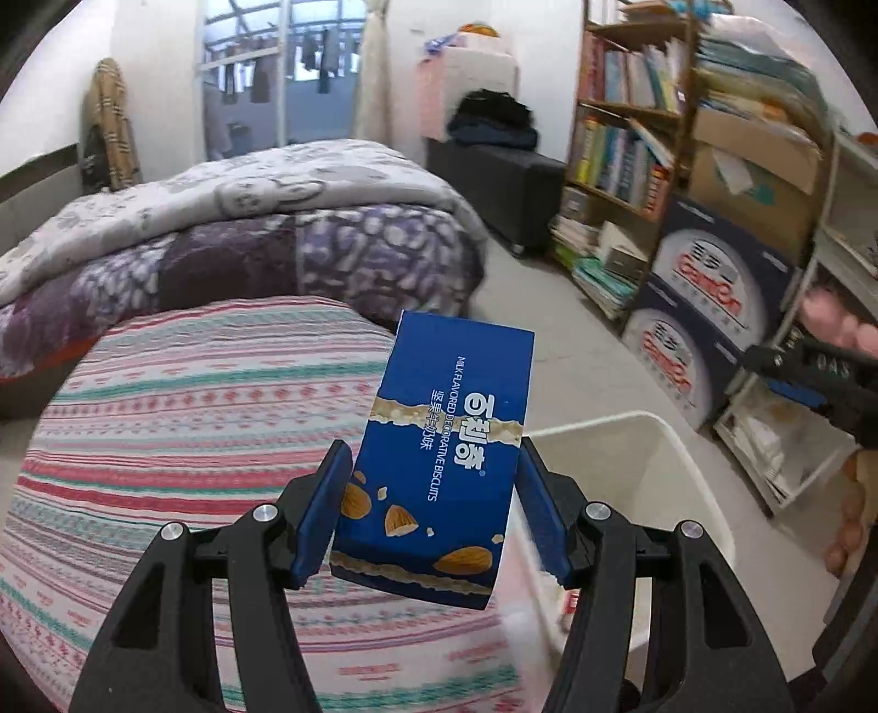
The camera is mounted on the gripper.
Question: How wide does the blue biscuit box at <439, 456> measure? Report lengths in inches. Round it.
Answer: About 2 in.

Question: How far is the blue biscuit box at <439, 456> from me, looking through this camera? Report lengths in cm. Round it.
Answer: Maybe 11 cm.

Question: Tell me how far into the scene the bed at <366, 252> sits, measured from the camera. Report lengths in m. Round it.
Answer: Its depth is about 0.49 m.

